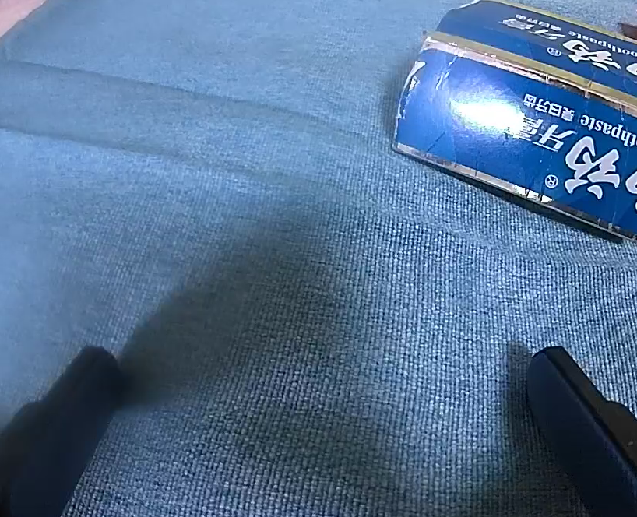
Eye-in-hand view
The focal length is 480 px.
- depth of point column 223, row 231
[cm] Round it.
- Its depth is about 14 cm.
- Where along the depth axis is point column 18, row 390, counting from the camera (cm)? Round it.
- That's 11 cm.
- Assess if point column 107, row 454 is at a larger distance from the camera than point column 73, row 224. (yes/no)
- no
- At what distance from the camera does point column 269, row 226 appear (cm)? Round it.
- I'd say 14 cm.
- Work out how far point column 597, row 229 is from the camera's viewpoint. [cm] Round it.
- 14 cm from the camera.
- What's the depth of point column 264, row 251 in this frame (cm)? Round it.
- That's 13 cm.
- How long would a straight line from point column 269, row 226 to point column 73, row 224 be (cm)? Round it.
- Estimated: 7 cm.
